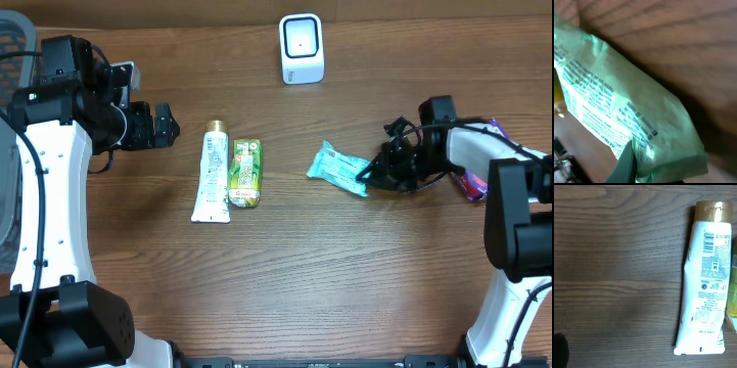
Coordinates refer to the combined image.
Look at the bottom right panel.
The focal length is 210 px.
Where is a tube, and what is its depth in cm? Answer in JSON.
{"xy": [706, 278], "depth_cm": 27.0}
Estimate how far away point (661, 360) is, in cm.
30.2
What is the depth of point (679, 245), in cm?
29.2
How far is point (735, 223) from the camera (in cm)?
30.3
